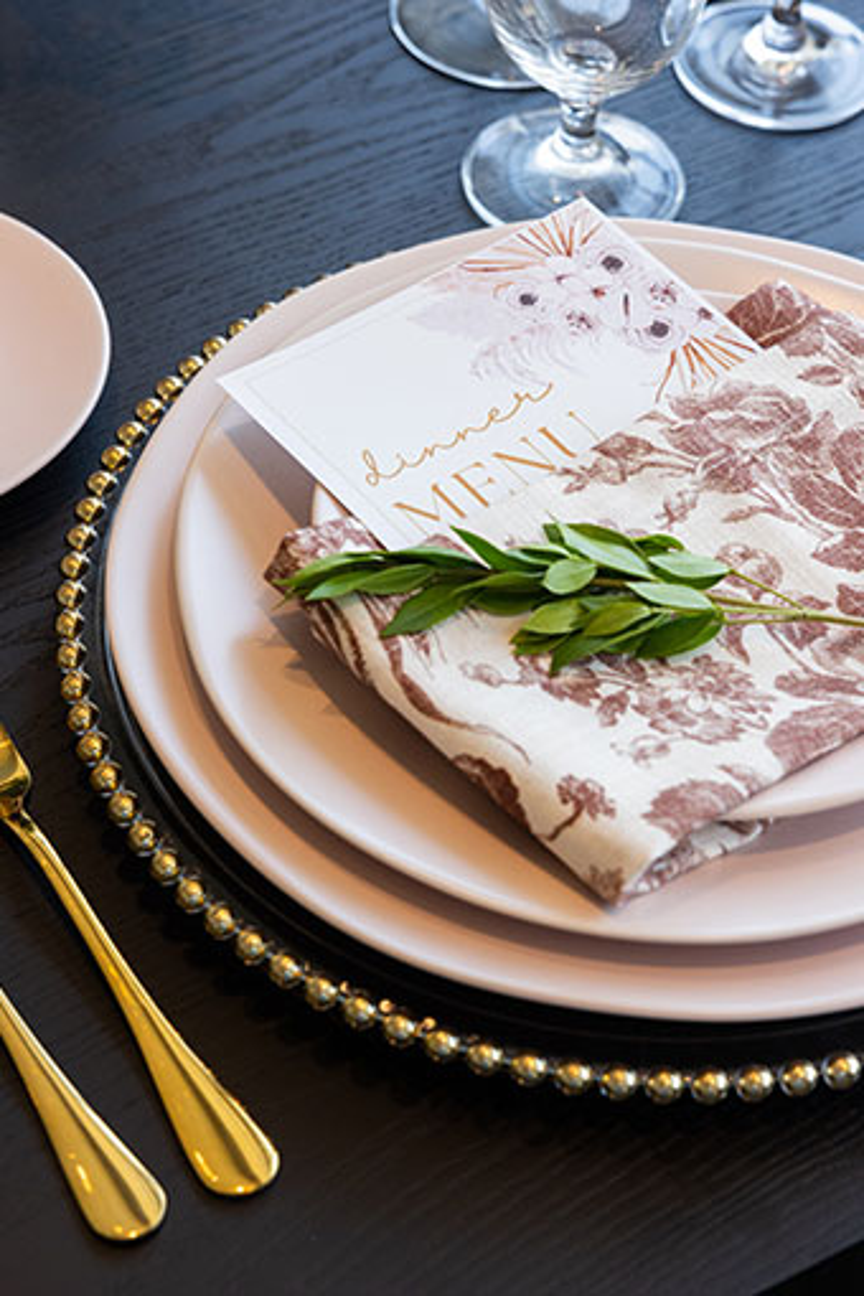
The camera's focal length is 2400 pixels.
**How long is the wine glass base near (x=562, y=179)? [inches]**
about 2.9 inches

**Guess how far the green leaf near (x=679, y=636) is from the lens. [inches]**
about 23.5 inches

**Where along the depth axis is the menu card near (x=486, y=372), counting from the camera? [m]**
about 0.671 meters

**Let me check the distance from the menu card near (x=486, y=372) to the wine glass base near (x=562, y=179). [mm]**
about 169 millimeters

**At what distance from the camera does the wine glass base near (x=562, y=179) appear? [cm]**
about 81.6 centimeters

